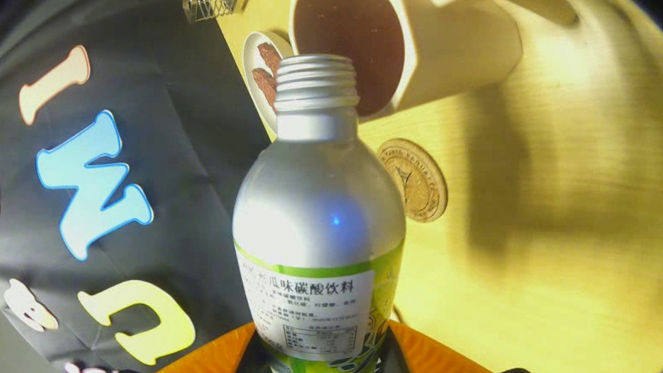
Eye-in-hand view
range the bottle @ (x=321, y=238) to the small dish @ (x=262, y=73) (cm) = 44.3
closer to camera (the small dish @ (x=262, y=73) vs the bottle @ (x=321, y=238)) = bottle
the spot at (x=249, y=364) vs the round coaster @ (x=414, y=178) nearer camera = spot at (x=249, y=364)
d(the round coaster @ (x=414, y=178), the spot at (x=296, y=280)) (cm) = 22.3
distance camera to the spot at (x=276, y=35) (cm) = 32.7
